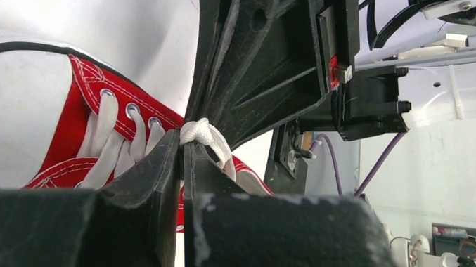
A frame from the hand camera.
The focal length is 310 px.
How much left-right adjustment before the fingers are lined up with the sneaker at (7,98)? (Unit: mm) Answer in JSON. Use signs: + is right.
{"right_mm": -67}

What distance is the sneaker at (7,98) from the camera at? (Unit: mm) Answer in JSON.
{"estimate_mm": 116}

